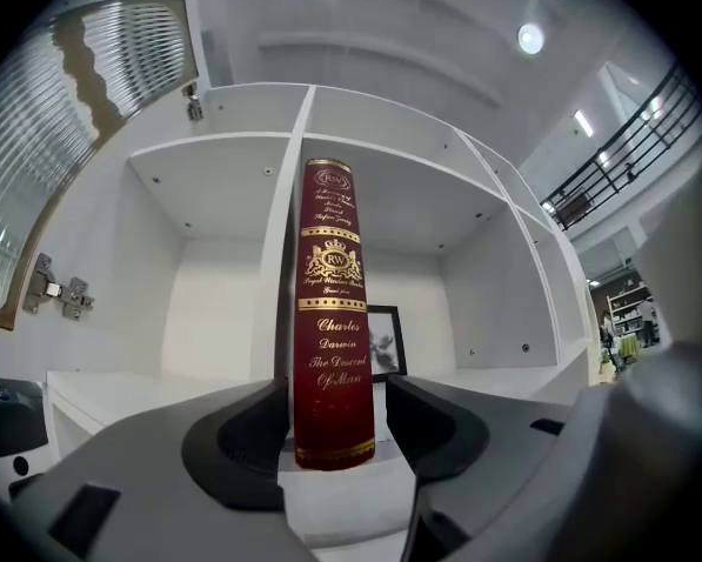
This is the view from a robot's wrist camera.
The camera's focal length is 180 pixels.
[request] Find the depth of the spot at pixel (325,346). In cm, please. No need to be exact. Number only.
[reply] 9
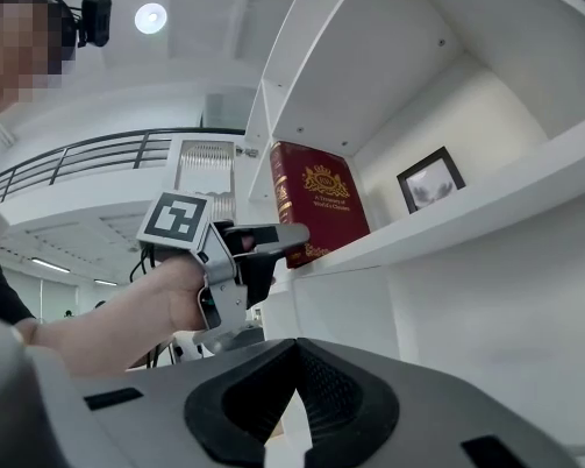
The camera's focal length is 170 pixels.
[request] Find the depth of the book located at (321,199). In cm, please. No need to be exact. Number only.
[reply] 29
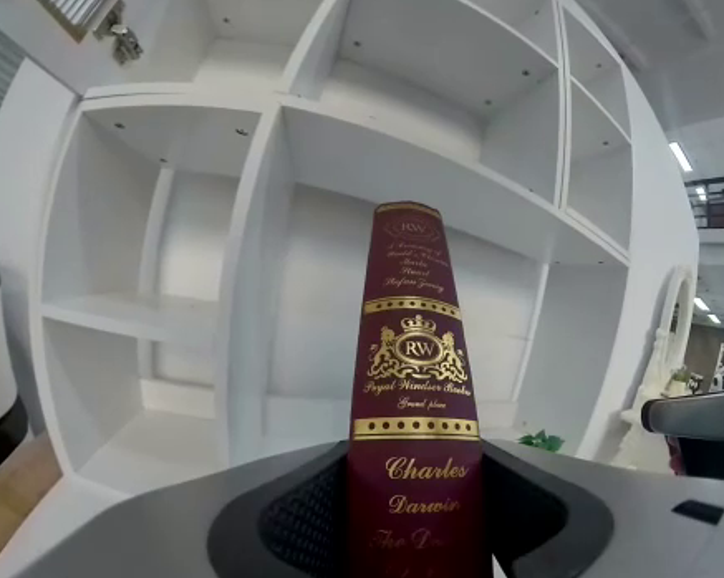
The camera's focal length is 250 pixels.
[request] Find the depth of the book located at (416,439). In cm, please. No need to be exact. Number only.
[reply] 8
